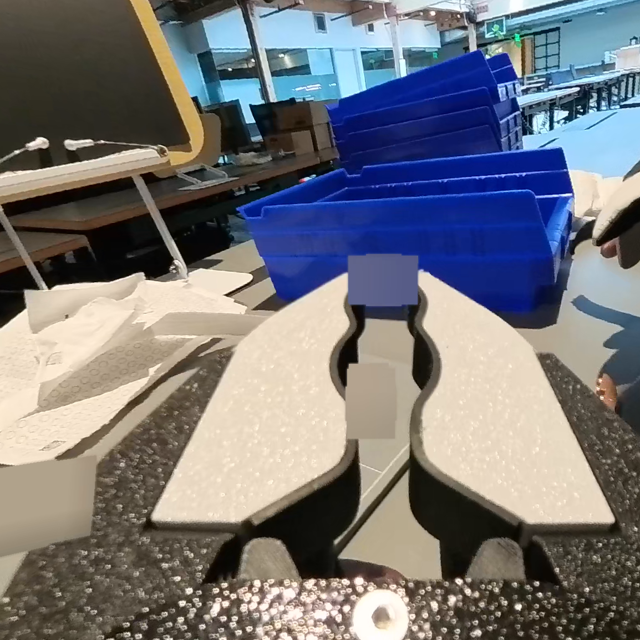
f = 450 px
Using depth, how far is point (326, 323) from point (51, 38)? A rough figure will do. About 589 mm
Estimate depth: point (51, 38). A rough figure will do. About 526 mm
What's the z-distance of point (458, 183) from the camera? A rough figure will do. About 509 mm
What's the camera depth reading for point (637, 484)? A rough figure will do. About 61 mm
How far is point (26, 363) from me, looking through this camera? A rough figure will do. About 387 mm
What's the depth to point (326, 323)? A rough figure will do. About 104 mm
